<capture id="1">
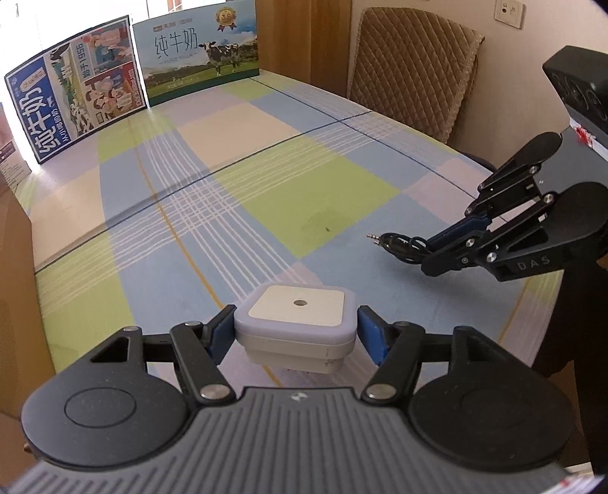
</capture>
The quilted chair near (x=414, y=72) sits 703 millimeters from the camera.
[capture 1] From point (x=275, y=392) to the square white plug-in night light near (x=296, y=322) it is 61 millimeters.
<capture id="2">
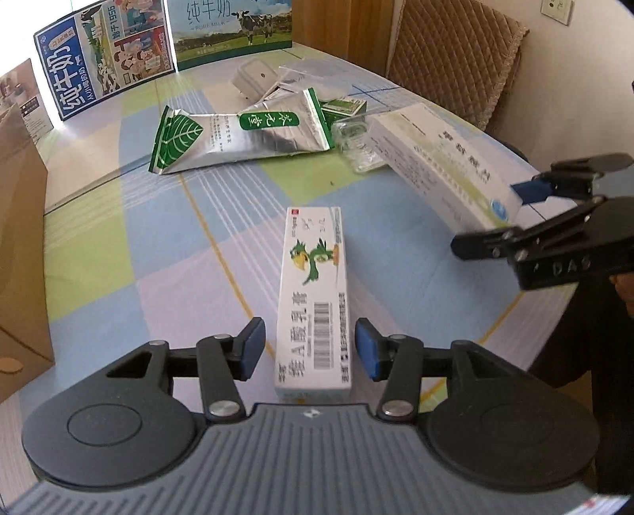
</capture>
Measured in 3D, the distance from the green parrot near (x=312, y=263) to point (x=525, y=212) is 240 millimeters.
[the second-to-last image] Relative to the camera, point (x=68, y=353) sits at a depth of 171 millimeters.
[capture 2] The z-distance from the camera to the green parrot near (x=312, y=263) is 175 millimeters.
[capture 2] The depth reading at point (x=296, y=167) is 283 millimeters.
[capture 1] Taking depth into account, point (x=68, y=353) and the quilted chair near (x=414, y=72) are 983 millimeters apart.
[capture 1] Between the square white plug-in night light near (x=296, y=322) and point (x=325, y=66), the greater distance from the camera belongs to point (x=325, y=66).
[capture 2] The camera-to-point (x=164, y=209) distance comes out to 249 millimeters.
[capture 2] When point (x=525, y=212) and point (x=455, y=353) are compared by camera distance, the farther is point (x=525, y=212).
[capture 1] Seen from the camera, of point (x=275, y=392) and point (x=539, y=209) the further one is point (x=539, y=209).
